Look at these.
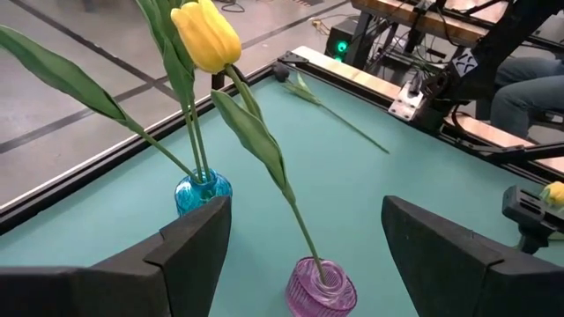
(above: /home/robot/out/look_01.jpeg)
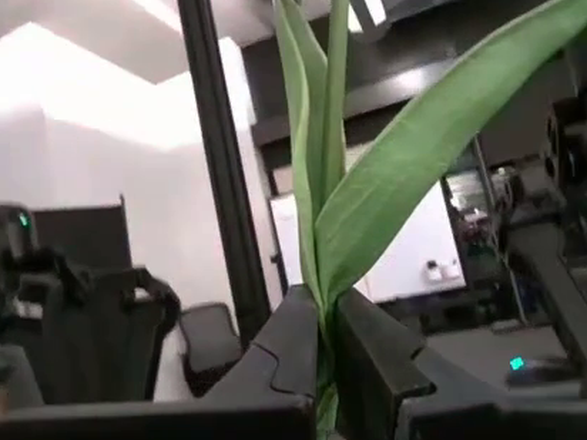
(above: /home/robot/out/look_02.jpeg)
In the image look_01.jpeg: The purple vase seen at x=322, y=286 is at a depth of 28 centimeters.
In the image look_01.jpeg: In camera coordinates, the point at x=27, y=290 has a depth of 3 centimeters.
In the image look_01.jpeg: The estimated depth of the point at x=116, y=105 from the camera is 20 centimeters.
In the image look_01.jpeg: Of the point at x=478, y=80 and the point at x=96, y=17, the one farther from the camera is the point at x=96, y=17.
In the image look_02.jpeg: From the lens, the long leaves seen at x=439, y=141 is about 11 centimeters away.
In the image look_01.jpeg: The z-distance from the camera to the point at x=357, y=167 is 51 centimeters.
